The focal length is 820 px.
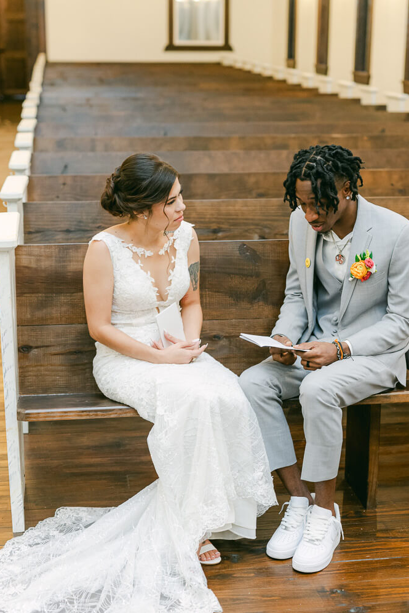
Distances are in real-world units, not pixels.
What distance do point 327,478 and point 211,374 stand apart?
0.44 meters

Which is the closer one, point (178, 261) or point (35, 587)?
point (35, 587)

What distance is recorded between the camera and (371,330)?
7.80ft

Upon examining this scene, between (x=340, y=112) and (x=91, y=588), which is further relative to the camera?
(x=340, y=112)

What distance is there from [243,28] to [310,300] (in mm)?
12483

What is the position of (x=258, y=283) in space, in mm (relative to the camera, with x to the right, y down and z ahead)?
(179, -76, 2749)

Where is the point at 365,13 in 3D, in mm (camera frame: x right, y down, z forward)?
(1756, -3190, 8914)

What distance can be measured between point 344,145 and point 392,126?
2.77 feet

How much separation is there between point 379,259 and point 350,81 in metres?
7.18

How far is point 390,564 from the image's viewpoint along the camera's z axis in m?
2.30

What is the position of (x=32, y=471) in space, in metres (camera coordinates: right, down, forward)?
(-0.60, 0.58, 2.88)

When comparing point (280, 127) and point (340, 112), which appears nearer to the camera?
point (280, 127)

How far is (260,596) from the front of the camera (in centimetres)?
214

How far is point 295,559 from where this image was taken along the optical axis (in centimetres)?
227

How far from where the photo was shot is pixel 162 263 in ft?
8.20

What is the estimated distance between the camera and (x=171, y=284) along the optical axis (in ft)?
8.18

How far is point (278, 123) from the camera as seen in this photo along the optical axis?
201 inches

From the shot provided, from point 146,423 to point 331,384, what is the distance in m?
1.21

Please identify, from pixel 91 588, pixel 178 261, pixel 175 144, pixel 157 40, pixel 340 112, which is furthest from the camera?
pixel 157 40

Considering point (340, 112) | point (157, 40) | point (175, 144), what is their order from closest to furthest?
1. point (175, 144)
2. point (340, 112)
3. point (157, 40)

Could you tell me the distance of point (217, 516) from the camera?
2203 mm

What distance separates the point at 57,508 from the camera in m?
2.60

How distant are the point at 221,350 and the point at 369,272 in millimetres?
622
